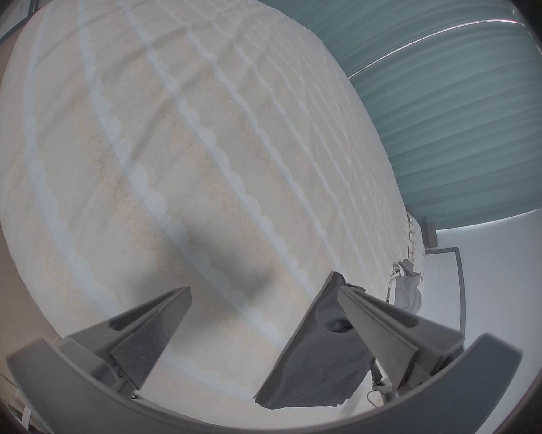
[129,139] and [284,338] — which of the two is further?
[284,338]

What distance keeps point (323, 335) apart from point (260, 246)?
16.2 centimetres

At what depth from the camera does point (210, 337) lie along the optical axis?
0.117 metres

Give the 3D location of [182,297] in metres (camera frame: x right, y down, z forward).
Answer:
(-0.051, 0.047, 0.080)

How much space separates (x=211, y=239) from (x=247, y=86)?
0.715 feet

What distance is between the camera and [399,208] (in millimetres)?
863

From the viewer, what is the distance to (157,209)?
10.9 cm

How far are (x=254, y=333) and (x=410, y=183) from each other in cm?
178.0

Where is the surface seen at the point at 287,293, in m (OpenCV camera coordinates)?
(0.021, 0.092, 0.184)

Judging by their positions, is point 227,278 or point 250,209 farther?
point 250,209

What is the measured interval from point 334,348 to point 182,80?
1.354 ft

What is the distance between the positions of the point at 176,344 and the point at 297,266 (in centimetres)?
15.7

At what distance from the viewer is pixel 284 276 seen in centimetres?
18.5

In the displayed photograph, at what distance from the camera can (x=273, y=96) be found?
22.5 cm

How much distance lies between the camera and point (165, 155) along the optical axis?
0.117m

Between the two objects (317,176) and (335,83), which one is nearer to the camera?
(317,176)

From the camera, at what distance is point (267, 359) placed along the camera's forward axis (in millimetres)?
149

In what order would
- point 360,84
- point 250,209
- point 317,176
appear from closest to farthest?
point 250,209 → point 317,176 → point 360,84

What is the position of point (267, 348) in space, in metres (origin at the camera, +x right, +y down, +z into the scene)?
(-0.002, 0.150, 0.152)

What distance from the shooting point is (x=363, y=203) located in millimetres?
390

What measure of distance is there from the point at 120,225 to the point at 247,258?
11.6cm

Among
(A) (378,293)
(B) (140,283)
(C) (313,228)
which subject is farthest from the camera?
(A) (378,293)

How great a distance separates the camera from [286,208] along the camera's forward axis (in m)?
0.203
